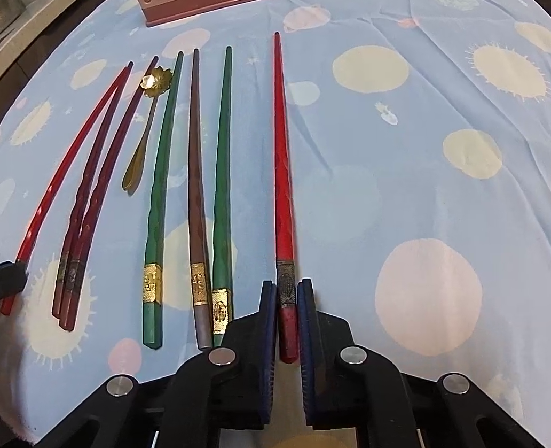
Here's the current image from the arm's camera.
Please determine how far apart the surface at x=376, y=110 and the surface at x=59, y=307 are.
A) 212 millimetres
B) 380 millimetres
Answer: A
Please determine how far apart the surface at x=427, y=231 and the surface at x=131, y=153 are.
A) 550 millimetres
B) 183 millimetres
C) 318 millimetres
Answer: B
Please determine how far apart the surface at x=430, y=115 and the surface at x=327, y=323 are.
A) 136 millimetres
B) 86 millimetres
Answer: A
How far into the scene is the surface at x=479, y=134, counting from the camera?
A) 42 millimetres
B) 152 millimetres
C) 288 millimetres
D) 80 millimetres
Answer: B
what depth is the surface at x=376, y=110 at
A) 175 millimetres
B) 276 millimetres
Answer: A
Compute the depth of the surface at x=59, y=307 in camera coordinates.
A) 92 millimetres
B) 257 millimetres
C) 55 millimetres
D) 154 millimetres
Answer: D
The surface at x=327, y=323 and the surface at x=430, y=115: how much farther off is the second one?
A) 72 millimetres
B) 335 millimetres
C) 155 millimetres
Answer: A
How far away does the surface at x=131, y=153 sit from the point where this was shot?
A) 432 millimetres
B) 203 millimetres
C) 45 millimetres
D) 95 millimetres
Answer: B
